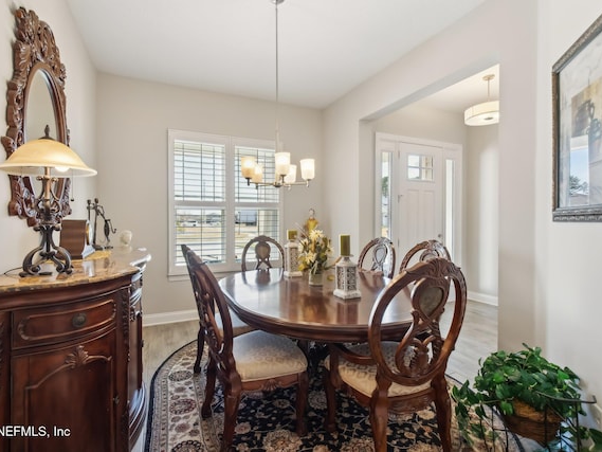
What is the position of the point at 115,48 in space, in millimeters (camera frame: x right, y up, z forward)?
(-1824, 1746, 2896)

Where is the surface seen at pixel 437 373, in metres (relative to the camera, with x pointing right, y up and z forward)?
(0.65, -0.71, 1.47)

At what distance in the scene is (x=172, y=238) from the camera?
3.73 metres

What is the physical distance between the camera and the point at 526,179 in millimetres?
2065

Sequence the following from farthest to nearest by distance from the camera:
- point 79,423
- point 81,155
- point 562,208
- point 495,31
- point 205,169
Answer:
point 205,169 → point 81,155 → point 495,31 → point 562,208 → point 79,423

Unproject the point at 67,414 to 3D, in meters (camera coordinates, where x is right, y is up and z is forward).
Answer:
(-0.94, -0.76, 1.18)

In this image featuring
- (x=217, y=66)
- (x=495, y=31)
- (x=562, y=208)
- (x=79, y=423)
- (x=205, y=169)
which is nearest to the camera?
(x=79, y=423)

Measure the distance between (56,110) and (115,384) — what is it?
179 centimetres

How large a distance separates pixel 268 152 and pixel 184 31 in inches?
74.5

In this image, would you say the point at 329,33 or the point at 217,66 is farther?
the point at 217,66

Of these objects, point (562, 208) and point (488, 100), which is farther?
point (488, 100)

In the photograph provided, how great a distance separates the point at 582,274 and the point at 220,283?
2330 millimetres

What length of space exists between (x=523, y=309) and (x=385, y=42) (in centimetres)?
256

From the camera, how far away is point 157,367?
2534mm

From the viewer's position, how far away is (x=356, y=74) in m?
3.57

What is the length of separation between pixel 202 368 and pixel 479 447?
79.4 inches

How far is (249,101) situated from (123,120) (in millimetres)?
1611

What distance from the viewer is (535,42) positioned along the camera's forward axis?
2.00 meters

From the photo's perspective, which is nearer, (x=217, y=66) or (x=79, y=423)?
(x=79, y=423)

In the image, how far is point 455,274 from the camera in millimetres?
1326

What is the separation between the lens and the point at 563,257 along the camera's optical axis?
1695 millimetres

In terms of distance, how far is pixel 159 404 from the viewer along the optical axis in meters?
2.03

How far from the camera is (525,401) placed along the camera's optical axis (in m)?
1.43
